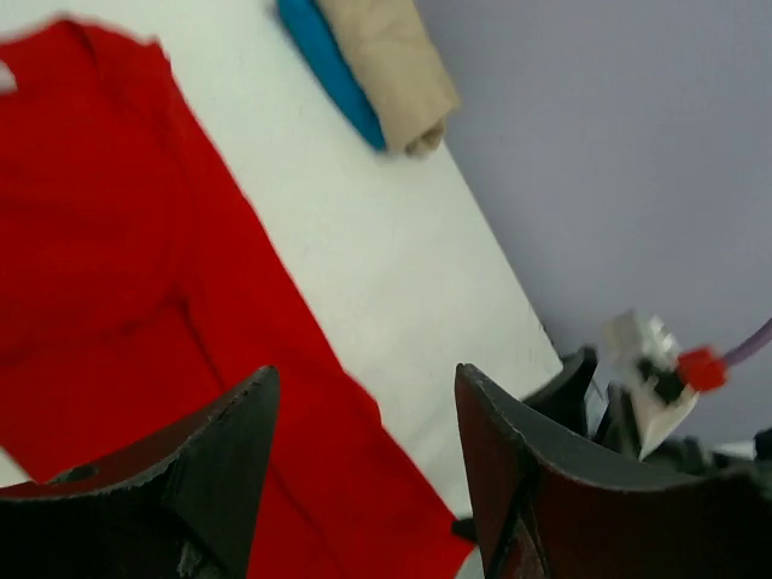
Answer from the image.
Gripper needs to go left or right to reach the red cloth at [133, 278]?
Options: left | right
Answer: left
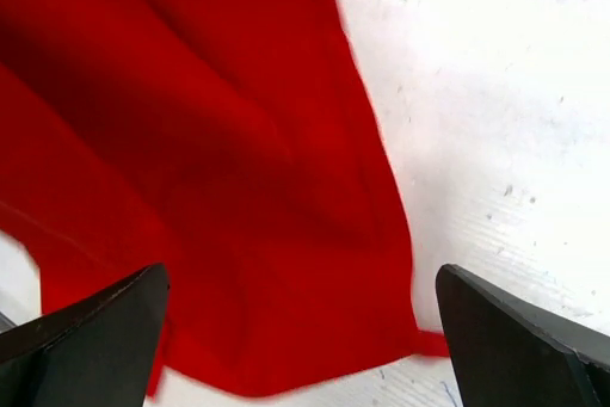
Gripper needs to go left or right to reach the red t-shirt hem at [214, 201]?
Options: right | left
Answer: left
